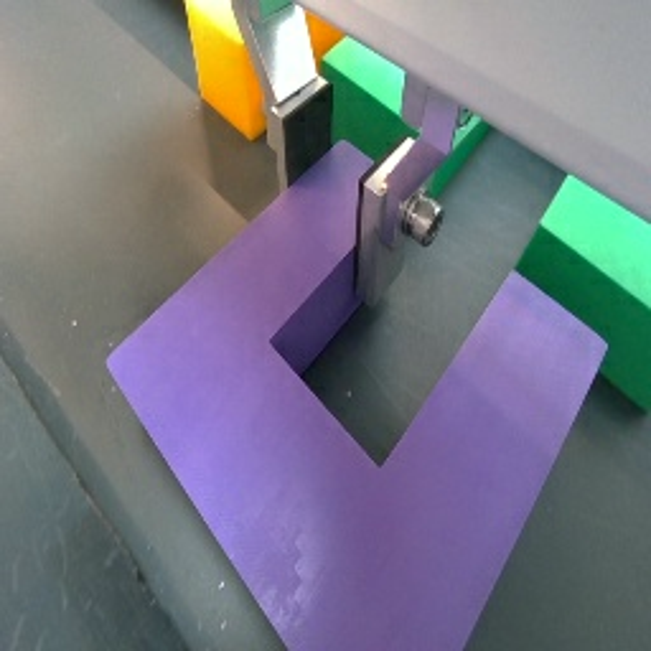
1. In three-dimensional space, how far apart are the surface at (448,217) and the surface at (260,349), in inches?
around 4.0 inches
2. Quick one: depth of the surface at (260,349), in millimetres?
around 121 millimetres
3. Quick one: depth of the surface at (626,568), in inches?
around 4.8 inches
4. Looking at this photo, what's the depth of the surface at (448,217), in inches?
around 6.9 inches
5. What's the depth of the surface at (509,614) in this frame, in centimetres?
around 11.5 centimetres
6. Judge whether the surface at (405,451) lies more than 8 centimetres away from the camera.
yes
